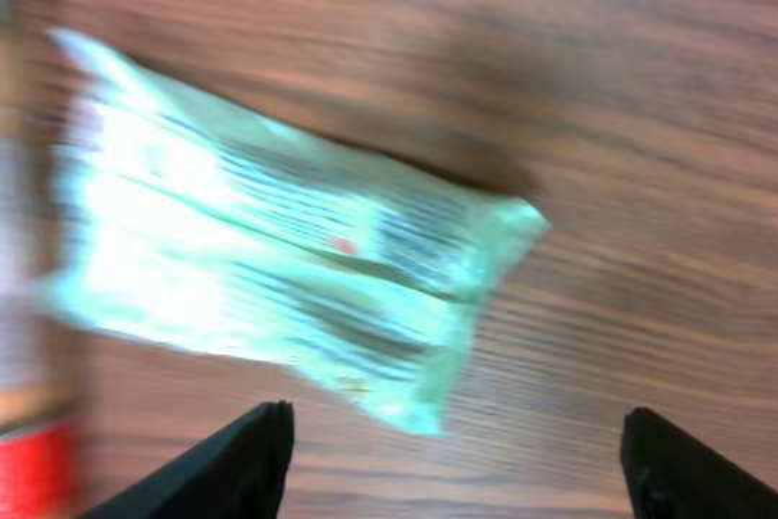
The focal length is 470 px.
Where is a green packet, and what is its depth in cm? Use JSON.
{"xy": [270, 247], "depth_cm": 12.1}
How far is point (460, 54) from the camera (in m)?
0.13
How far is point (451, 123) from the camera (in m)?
0.13
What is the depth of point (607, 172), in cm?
13.4
